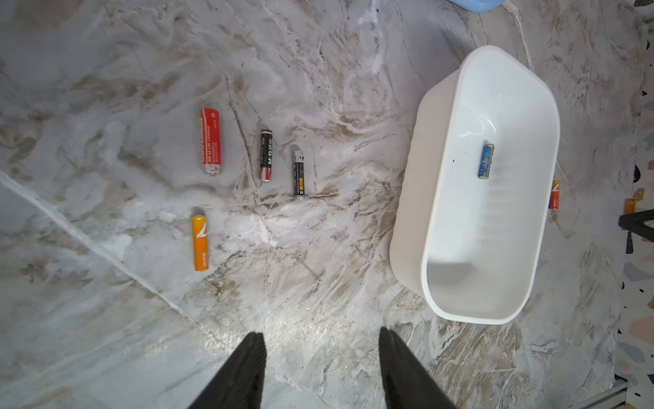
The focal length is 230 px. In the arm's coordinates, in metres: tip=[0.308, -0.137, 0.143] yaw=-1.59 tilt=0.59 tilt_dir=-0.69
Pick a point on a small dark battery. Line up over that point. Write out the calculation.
Small dark battery: pixel (298, 156)
Spot straight below the gripper: (269, 267)
Offset right in the image ≈ 0.025 m
Offset up in the image ≈ 0.097 m
Image right, in the arm's axes = (cos(yaw), sin(yaw)) = (cos(-1.59), sin(-1.59)) = (-0.019, -1.000)
Image up, in the arm's axes = (-sin(yaw), cos(yaw)) = (1.000, -0.019)
Move = offset right · image right + offset up · image up = 0.025 · (-0.019, -1.000) + 0.097 · (1.000, -0.019) = (0.097, -0.027) m
Target = tip + move = (0.308, -0.137) + (0.097, -0.027) = (0.405, -0.164) m
Length of the move = √(0.097² + (-0.027)²) = 0.101 m
Lined up already (within 0.02 m)? 0.101 ≥ 0.02, so no
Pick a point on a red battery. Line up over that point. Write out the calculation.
Red battery: pixel (209, 117)
Spot straight below the gripper: (269, 267)
Offset right in the image ≈ -0.048 m
Offset up in the image ≈ 0.120 m
Image right, in the arm's axes = (cos(yaw), sin(yaw)) = (cos(-1.59), sin(-1.59)) = (-0.019, -1.000)
Image up, in the arm's axes = (-sin(yaw), cos(yaw)) = (1.000, -0.019)
Move = offset right · image right + offset up · image up = -0.048 · (-0.019, -1.000) + 0.120 · (1.000, -0.019) = (0.121, 0.046) m
Target = tip + move = (0.308, -0.137) + (0.121, 0.046) = (0.429, -0.091) m
Length of the move = √(0.121² + 0.046²) = 0.129 m
Lined up already (within 0.02 m)? 0.129 ≥ 0.02, so no
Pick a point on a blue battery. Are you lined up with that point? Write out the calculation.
Blue battery: pixel (487, 154)
Spot straight below the gripper: (269, 267)
Offset right in the image ≈ 0.286 m
Offset up in the image ≈ 0.119 m
Image right, in the arm's axes = (cos(yaw), sin(yaw)) = (cos(-1.59), sin(-1.59)) = (-0.019, -1.000)
Image up, in the arm's axes = (-sin(yaw), cos(yaw)) = (1.000, -0.019)
Move = offset right · image right + offset up · image up = 0.286 · (-0.019, -1.000) + 0.119 · (1.000, -0.019) = (0.114, -0.288) m
Target = tip + move = (0.308, -0.137) + (0.114, -0.288) = (0.422, -0.425) m
Length of the move = √(0.114² + (-0.288)²) = 0.310 m
Lined up (within 0.02 m)? 0.310 ≥ 0.02, so no
